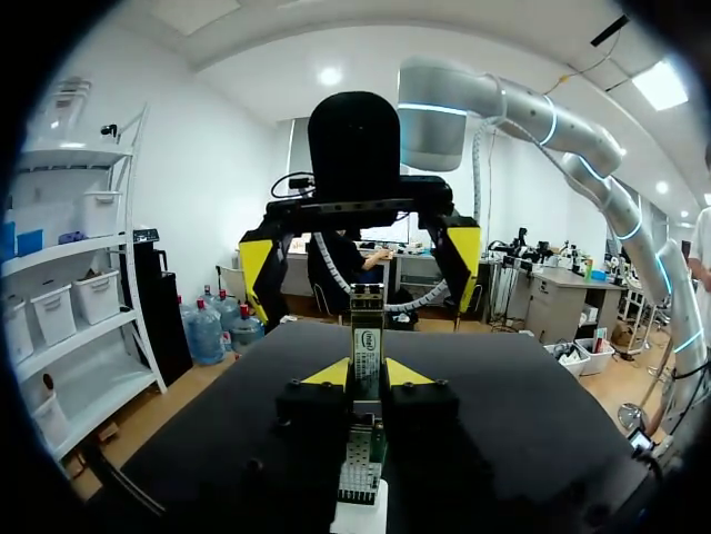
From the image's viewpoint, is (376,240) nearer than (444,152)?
No

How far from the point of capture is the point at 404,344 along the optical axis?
507 mm

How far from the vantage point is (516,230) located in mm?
2567

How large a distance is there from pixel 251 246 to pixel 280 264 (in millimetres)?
23

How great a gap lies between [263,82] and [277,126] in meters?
1.186

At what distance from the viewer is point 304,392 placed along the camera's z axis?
0.234 feet

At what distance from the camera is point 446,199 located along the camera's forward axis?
0.156 meters

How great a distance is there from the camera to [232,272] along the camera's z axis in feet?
5.836

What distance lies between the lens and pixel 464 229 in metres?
0.108

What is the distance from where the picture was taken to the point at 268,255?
10.5 cm

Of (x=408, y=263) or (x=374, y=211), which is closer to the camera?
(x=374, y=211)

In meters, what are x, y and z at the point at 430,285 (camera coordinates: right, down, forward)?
(0.703, 0.146, 2.508)

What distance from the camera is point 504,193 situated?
2.531 m

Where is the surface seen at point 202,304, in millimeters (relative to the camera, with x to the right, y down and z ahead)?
(-1212, 238, 1411)

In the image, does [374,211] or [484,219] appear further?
[484,219]

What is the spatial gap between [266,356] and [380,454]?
1.224ft

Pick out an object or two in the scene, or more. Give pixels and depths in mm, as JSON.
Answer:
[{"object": "module", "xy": [366, 334], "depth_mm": 99}]

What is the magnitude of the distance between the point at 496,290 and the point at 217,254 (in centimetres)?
301.0
